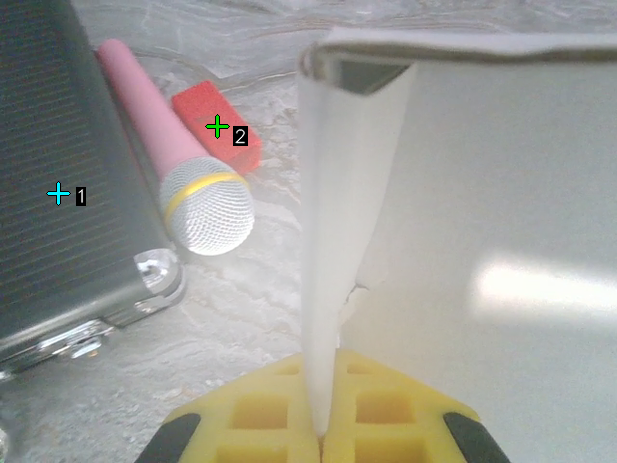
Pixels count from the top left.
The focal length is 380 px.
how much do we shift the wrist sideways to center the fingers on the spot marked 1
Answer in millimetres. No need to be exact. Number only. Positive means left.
117
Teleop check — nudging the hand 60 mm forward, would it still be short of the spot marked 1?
Yes
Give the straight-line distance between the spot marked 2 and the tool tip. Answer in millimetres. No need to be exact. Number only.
188
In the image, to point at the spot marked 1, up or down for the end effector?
up
